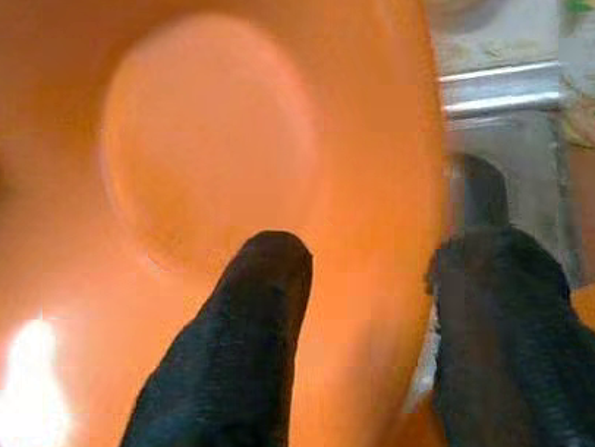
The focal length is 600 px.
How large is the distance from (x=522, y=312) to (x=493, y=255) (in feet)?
0.046

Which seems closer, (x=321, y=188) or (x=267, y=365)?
(x=267, y=365)

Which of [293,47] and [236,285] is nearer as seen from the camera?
[236,285]

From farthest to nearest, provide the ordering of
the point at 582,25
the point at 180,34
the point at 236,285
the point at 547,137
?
the point at 547,137
the point at 582,25
the point at 180,34
the point at 236,285

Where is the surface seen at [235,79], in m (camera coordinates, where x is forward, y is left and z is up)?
(0.190, 0.020, 0.047)

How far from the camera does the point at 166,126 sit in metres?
0.210

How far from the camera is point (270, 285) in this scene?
82mm

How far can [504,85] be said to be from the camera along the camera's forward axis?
1.586ft

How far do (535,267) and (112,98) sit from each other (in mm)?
183

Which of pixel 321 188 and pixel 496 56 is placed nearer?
pixel 321 188

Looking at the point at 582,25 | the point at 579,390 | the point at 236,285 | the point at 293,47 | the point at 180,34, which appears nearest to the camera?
the point at 579,390

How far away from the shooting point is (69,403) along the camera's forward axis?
0.210m

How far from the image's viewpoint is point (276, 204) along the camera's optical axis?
0.187 meters

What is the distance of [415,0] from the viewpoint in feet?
0.319

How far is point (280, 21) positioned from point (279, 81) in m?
0.018

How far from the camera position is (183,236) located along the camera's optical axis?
216 mm

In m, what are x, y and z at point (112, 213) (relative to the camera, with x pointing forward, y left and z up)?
(0.230, 0.072, 0.004)

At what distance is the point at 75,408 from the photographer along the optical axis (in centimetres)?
20.9

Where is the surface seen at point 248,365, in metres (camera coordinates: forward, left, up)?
(0.066, 0.005, -0.016)

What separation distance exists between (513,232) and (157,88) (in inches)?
6.12

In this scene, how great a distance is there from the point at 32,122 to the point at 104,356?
0.301 feet

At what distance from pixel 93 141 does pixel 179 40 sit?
0.056 m

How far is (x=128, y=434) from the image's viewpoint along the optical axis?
0.210 ft
